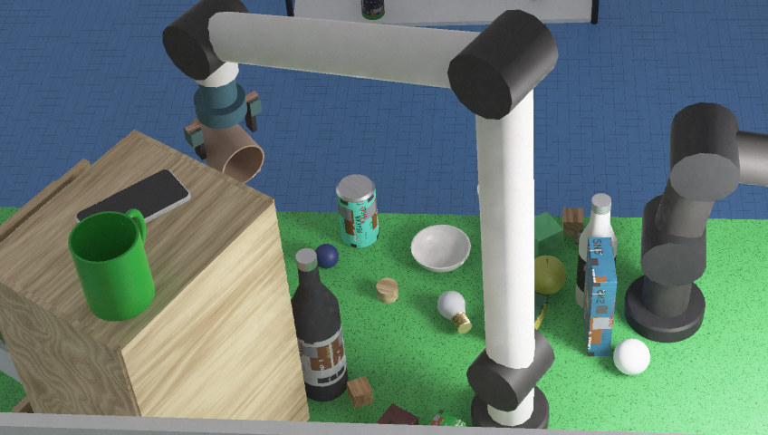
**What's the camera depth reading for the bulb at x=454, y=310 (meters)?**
About 2.24 meters from the camera.

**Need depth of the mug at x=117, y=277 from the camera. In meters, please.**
Looks like 1.63 meters.

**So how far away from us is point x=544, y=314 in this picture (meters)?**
The camera is 2.26 meters from point x=544, y=314.

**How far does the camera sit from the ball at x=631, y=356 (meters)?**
It's about 2.14 meters away.

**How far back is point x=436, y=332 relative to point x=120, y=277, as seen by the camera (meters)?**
Roughly 0.63 meters.

